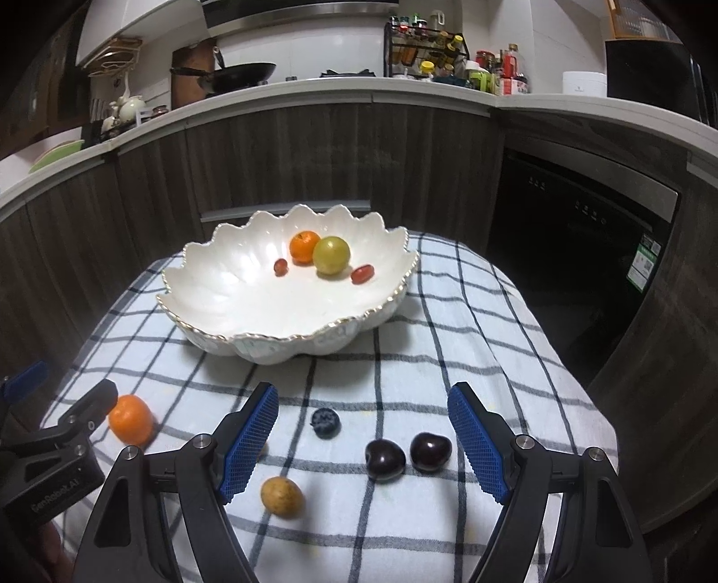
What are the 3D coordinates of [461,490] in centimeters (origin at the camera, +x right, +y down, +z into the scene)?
(6.5, 12.1, 14.9)

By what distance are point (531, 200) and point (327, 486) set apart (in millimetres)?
727

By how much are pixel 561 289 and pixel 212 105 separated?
1.043 meters

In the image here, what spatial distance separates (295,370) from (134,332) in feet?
0.770

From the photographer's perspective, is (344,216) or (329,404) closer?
(329,404)

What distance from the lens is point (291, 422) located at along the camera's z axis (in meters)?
0.198

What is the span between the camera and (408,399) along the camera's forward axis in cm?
21.4

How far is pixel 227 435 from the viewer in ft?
0.249

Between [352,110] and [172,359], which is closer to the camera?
[172,359]

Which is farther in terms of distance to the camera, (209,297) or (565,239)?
(565,239)

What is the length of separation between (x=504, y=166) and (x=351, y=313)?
71.9 centimetres

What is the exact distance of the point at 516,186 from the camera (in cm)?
62.7

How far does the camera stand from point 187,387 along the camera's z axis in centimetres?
21.5

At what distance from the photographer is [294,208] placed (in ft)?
1.284

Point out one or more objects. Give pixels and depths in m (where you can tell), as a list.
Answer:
- small tan fruit [282,496]: 0.132 m
- black appliance [584,224]: 0.395 m
- white scalloped bowl [225,287]: 0.326 m
- loose mandarin [130,419]
- blueberry [326,422]: 0.186 m

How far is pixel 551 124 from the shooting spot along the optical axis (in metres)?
0.414

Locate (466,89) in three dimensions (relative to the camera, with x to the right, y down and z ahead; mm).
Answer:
(291, -624, 558)

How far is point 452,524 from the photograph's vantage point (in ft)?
0.425
